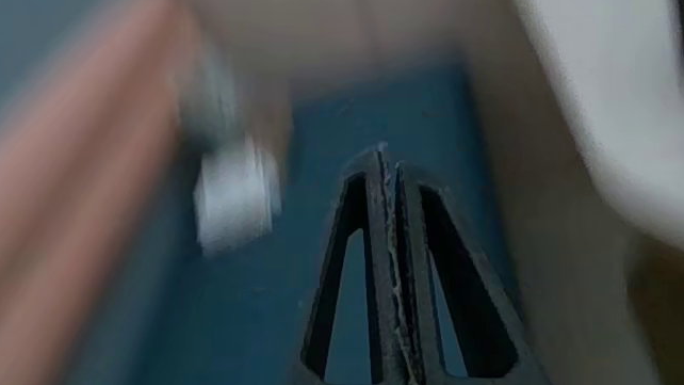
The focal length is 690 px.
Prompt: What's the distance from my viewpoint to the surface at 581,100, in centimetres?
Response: 57.3 cm.

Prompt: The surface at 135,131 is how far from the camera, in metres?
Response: 1.009 m.

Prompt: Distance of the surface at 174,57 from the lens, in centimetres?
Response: 120.6 cm.

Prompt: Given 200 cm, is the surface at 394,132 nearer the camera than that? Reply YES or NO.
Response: YES.

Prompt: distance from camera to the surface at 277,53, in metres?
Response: 1.520 m.

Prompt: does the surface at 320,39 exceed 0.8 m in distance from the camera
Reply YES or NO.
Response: YES.

